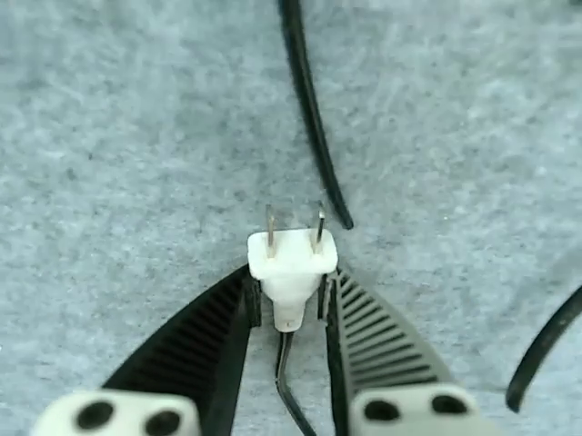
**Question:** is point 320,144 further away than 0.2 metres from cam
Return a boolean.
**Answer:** False

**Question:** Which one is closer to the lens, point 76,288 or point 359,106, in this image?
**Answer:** Point 359,106.

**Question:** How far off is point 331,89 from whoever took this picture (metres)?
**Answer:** 0.066 metres.

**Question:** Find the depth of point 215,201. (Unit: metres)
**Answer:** 0.086 metres.

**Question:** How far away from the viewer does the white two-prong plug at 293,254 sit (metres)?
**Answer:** 0.098 metres.

